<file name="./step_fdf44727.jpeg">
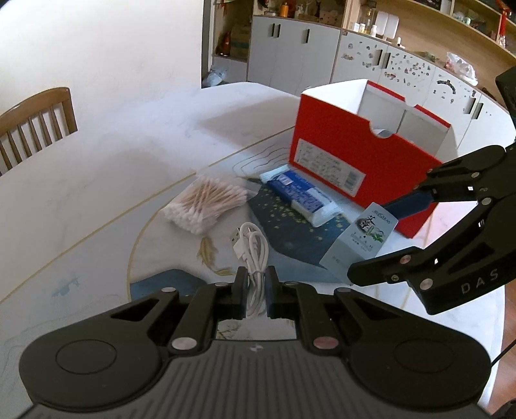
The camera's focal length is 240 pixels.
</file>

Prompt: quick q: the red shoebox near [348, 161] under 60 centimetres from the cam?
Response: yes

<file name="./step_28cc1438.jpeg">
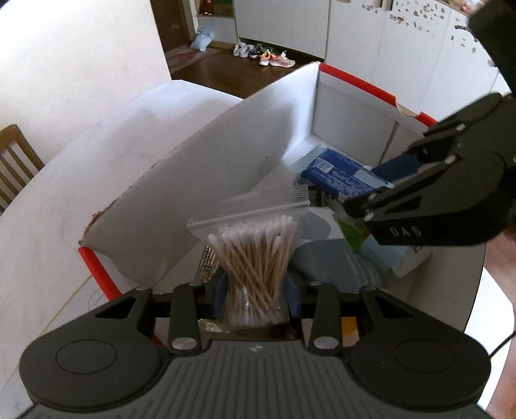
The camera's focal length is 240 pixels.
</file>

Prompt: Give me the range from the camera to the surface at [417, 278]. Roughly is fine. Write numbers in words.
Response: twenty centimetres

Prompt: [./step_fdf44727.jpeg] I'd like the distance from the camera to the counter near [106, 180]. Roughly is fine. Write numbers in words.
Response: twenty-nine centimetres

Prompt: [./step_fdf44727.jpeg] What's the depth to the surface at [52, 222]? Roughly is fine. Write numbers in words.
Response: twenty-three centimetres

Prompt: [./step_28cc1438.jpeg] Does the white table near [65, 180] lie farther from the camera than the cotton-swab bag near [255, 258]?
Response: yes

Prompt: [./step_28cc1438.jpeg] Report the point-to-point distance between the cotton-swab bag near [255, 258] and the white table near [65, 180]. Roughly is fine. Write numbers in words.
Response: thirty-seven centimetres

